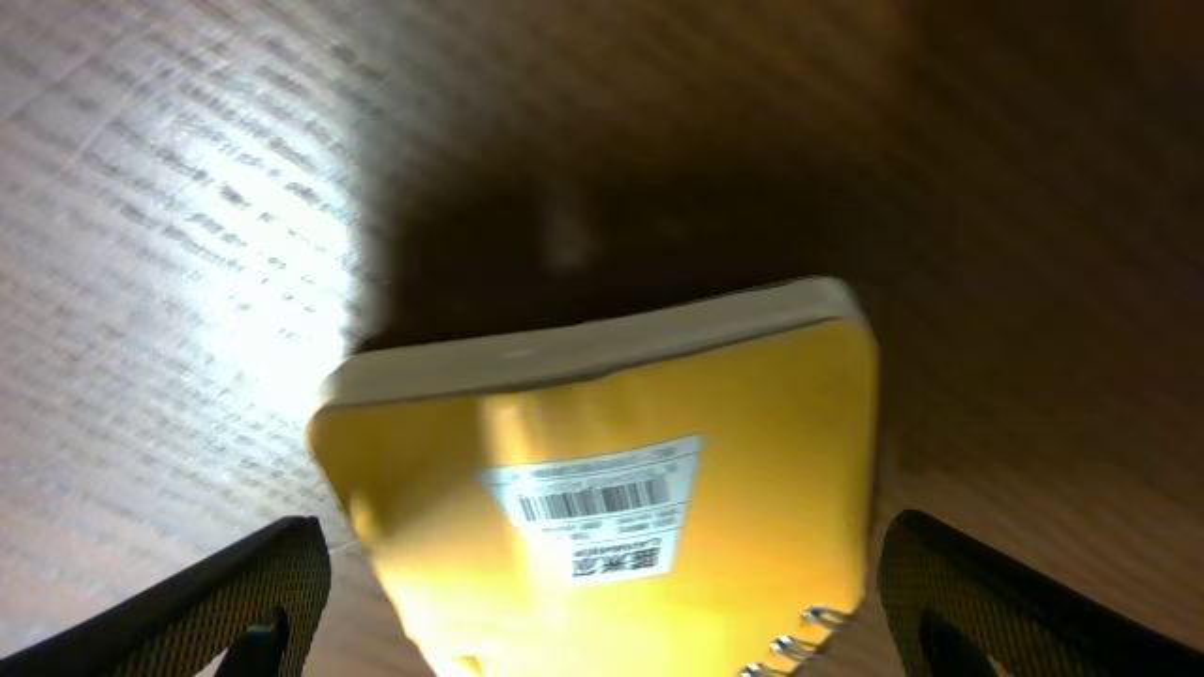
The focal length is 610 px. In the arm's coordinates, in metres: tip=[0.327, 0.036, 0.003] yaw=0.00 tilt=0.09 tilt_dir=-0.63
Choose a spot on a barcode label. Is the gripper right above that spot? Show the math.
Barcode label: pixel (642, 495)
Where the gripper would land: (595, 559)
Gap right in the image ≈ 0.007 m
Gap up in the image ≈ 0.016 m
Image right, in the arm's axes = (cos(yaw), sin(yaw)) = (cos(0.00), sin(0.00)) = (1.000, 0.000)
Image up, in the arm's axes = (-sin(yaw), cos(yaw)) = (0.000, 1.000)
Move = gap right × image right + gap up × image up = 0.007 × (1.000, 0.000) + 0.016 × (0.000, 1.000) = (0.007, 0.016) m
New position = tip + move = (0.327, 0.036) + (0.007, 0.016) = (0.334, 0.052) m
Distance to move = √(0.007² + 0.016²) = 0.017 m
Lined up (within 0.02 m)? 0.017 < 0.02, so yes
